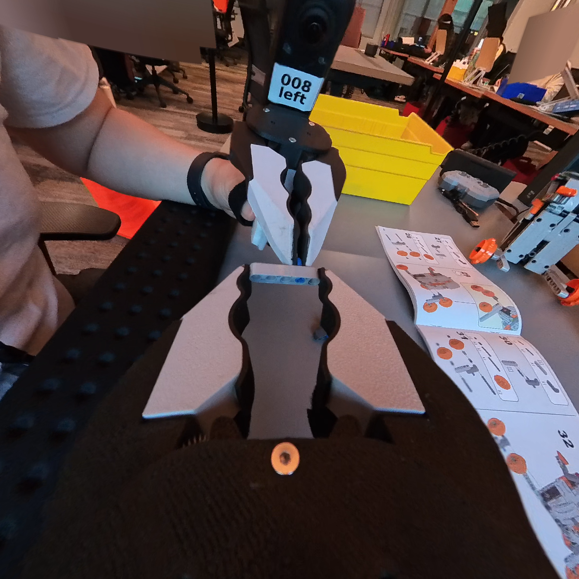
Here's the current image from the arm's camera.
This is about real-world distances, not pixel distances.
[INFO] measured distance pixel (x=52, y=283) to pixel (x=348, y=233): 0.35 m
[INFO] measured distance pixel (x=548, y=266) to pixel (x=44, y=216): 0.77 m
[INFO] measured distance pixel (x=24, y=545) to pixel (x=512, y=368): 0.36 m
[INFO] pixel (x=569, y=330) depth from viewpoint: 0.29 m
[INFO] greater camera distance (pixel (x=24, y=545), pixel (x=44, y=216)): Pixel (x=44, y=216)
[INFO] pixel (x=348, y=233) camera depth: 0.36 m
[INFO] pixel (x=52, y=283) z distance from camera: 0.25 m
